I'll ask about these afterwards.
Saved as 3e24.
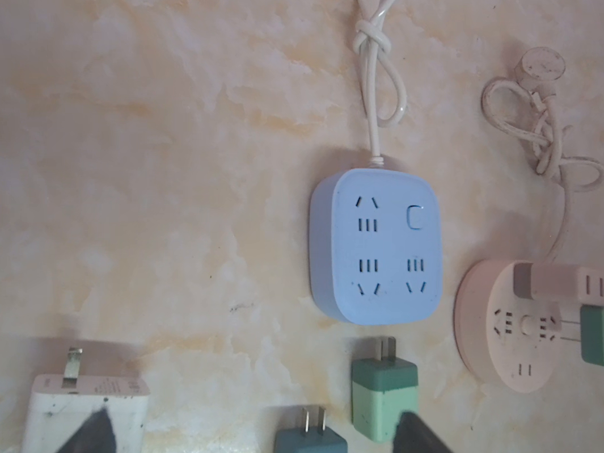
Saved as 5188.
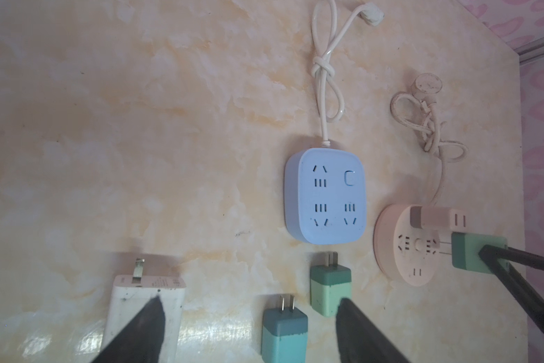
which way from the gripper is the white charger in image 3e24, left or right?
left

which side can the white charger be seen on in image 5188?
left

